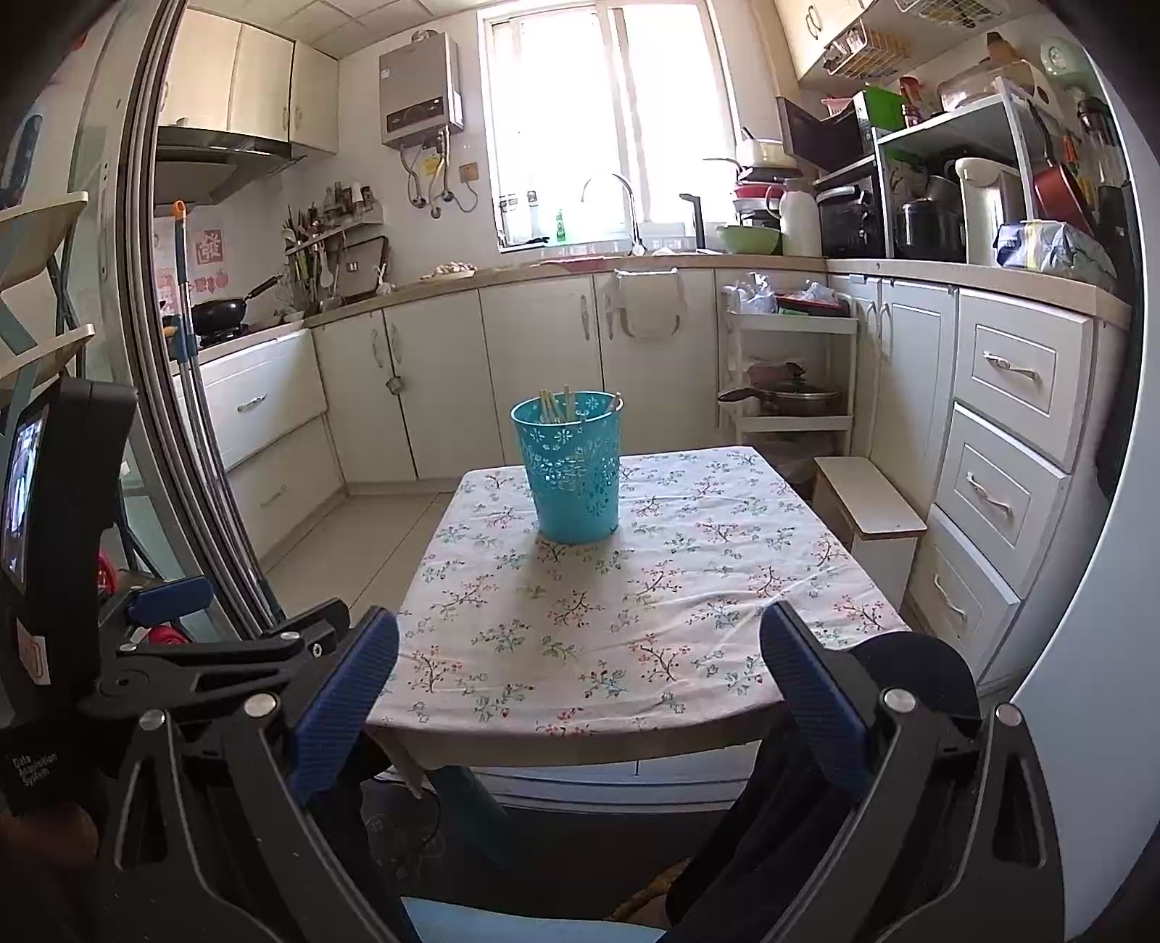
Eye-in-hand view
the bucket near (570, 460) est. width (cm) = 10.8
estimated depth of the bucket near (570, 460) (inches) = 19.0
